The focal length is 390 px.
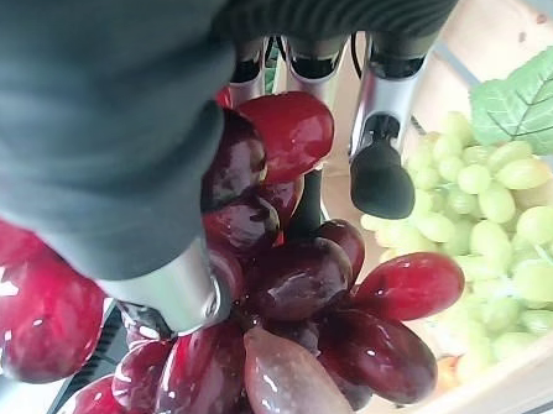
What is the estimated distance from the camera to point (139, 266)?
0.07 m

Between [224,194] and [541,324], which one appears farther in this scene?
[541,324]

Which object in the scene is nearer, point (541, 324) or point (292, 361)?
point (292, 361)

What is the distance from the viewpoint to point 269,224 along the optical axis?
0.371ft

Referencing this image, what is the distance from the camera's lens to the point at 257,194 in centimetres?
11.0

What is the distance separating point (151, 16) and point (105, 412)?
10.4 centimetres

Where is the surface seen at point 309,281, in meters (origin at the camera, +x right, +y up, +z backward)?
(0.009, -0.021, -0.109)

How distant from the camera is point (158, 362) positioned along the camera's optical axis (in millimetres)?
104

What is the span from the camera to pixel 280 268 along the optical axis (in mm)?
111

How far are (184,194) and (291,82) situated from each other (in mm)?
89

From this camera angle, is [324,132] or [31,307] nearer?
[31,307]

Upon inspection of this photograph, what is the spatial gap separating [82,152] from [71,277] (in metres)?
0.05

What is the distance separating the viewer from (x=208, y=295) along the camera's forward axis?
0.08 metres

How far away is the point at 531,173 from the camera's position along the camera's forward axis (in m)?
0.26

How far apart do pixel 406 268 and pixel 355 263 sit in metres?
0.02

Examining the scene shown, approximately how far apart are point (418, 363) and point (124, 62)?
10.2 centimetres

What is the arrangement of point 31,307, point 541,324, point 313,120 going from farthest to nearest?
point 541,324
point 313,120
point 31,307

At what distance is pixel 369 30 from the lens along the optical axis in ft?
0.27

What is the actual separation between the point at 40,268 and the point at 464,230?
0.28 m

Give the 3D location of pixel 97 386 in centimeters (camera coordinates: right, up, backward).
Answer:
(-5.4, -5.4, -10.9)

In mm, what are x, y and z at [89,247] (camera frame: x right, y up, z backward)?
(-30, -7, -61)

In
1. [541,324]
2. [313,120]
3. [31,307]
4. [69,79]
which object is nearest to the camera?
[69,79]

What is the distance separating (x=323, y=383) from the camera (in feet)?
0.28
